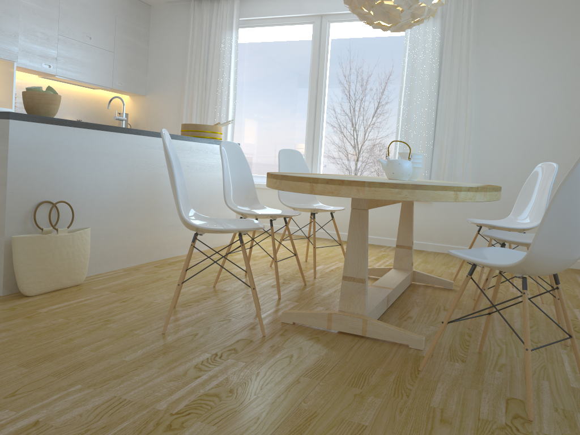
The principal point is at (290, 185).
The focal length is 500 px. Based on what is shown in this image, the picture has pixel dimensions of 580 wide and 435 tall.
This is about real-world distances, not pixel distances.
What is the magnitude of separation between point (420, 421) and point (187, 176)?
2.86 m

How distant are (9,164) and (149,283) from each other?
1.03 m

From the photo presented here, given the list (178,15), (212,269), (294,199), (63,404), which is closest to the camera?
(63,404)

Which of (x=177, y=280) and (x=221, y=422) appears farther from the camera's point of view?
(x=177, y=280)

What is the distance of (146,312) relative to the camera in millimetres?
2461

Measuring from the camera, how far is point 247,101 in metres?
5.98

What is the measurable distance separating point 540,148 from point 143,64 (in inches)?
185

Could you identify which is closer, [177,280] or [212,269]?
[177,280]

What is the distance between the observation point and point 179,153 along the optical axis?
3.90 m

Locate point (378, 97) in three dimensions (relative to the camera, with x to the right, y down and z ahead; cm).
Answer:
(95, -95, 535)

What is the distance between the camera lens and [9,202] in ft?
8.50

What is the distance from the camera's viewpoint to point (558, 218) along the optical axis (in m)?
1.61

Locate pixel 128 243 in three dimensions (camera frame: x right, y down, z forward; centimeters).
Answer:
(-111, 39, 343)

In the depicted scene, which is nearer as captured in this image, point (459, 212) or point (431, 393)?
point (431, 393)

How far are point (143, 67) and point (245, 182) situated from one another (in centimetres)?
374

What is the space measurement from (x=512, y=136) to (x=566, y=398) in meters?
3.40

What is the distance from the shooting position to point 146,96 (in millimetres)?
6457

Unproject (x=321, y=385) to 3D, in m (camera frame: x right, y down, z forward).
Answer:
(0.11, 0.70, 1.77)

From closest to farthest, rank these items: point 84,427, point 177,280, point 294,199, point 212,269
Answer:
1. point 84,427
2. point 177,280
3. point 212,269
4. point 294,199

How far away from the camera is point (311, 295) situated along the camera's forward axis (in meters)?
2.99

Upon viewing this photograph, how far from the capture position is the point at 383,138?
17.5 ft

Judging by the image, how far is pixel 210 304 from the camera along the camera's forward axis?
105 inches

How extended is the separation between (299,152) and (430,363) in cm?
227
